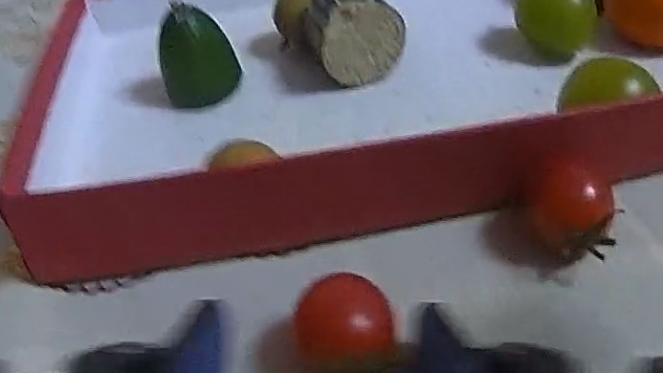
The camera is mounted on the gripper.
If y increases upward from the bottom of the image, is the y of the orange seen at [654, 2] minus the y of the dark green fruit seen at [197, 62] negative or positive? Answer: Positive.
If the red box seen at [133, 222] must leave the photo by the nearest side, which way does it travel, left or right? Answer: Left.
